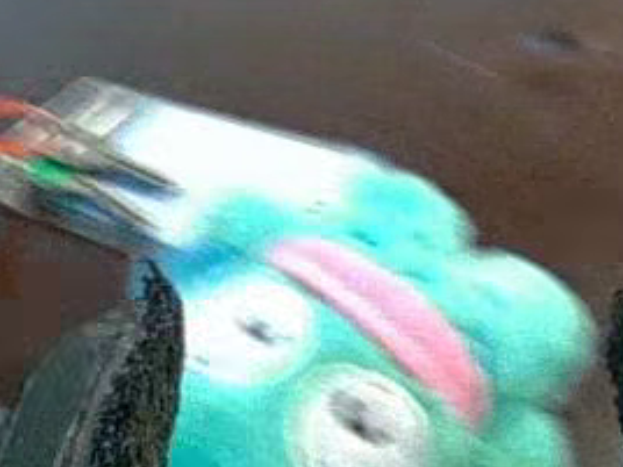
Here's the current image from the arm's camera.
the depth at the surface at (133, 84) in cm? Use a full sentence.
Judging by eye, the surface at (133, 84) is 33.1 cm from the camera.
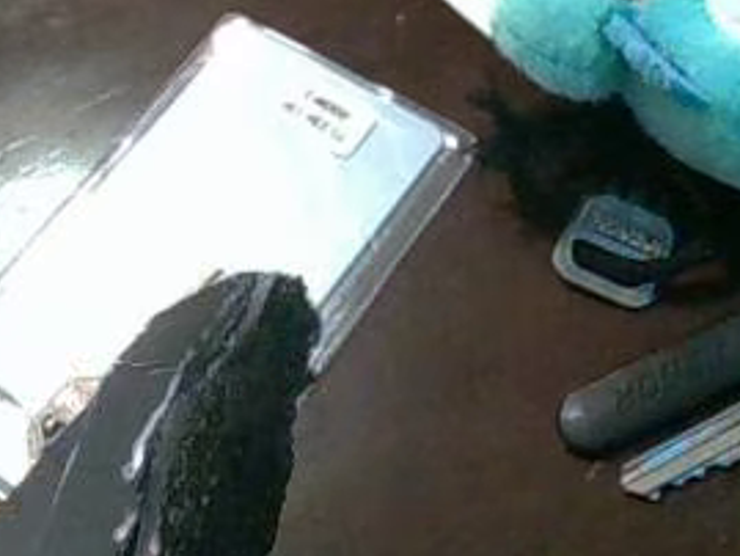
the depth at the surface at (521, 345) in cm? Use a full sentence.
Judging by eye, the surface at (521, 345) is 20.1 cm from the camera.
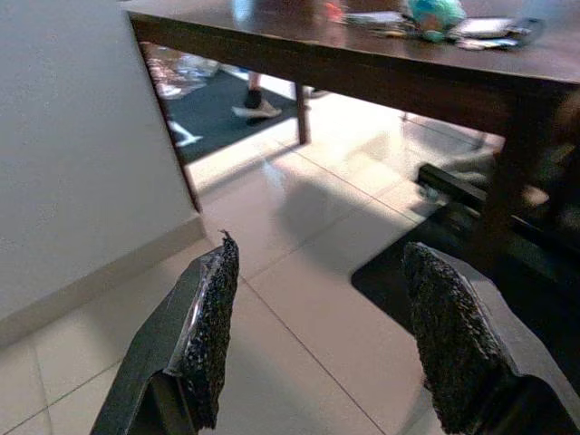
the depth at the surface at (44, 369) in cm? Use a full sentence.
Judging by eye, the surface at (44, 369) is 95.6 cm from the camera.
